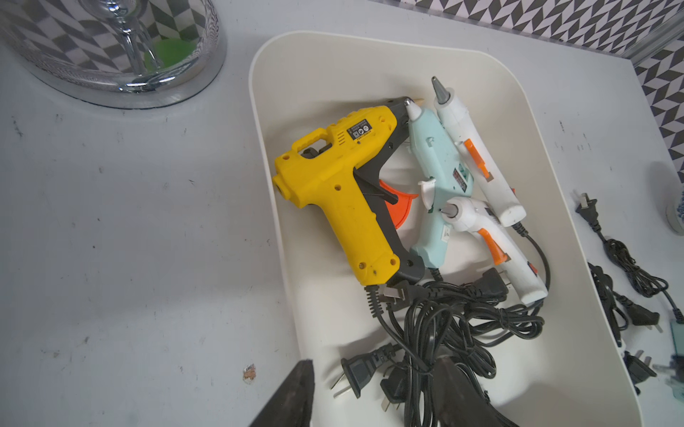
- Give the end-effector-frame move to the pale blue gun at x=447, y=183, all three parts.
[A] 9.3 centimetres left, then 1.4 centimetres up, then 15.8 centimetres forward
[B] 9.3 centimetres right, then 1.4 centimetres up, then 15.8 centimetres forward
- [B]
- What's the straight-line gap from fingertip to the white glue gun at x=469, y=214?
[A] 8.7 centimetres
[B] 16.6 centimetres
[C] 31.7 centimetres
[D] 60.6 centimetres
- [B]
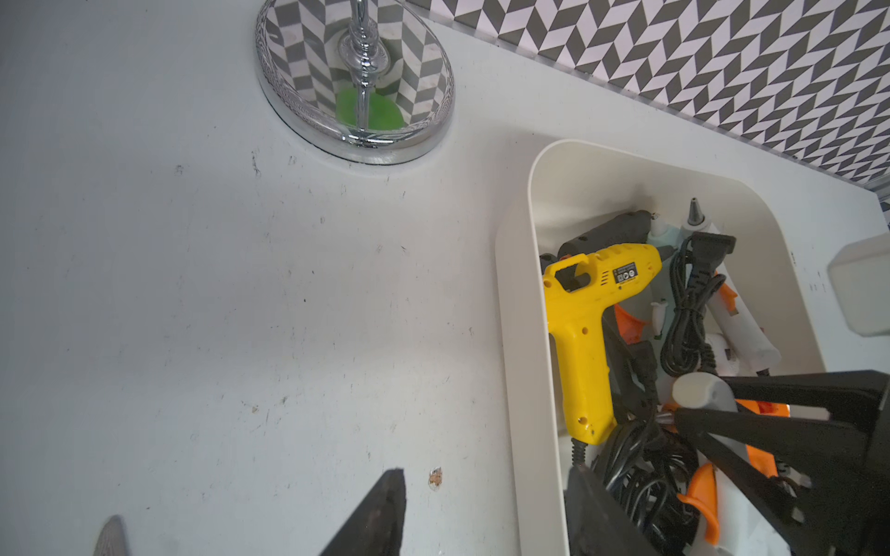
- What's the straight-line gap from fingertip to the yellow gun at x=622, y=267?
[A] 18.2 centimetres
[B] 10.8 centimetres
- [A]
